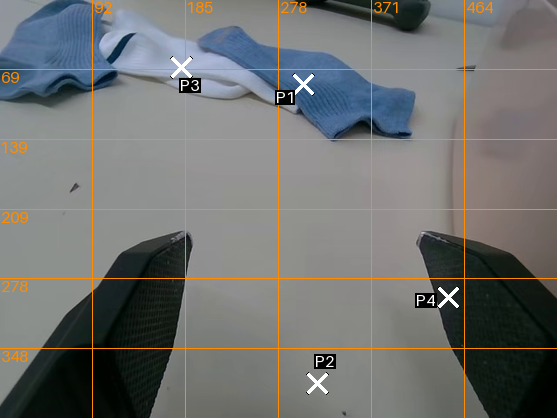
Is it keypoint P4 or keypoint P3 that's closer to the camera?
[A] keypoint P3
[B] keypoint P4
[B]
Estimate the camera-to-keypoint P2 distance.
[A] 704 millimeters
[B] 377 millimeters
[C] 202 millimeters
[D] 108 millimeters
[D]
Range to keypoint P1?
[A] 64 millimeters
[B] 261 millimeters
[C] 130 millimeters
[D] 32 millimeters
[B]
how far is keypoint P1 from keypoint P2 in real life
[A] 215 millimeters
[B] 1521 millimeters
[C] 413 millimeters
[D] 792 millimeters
[A]
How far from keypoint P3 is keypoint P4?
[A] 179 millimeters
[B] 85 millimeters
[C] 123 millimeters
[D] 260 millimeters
[D]
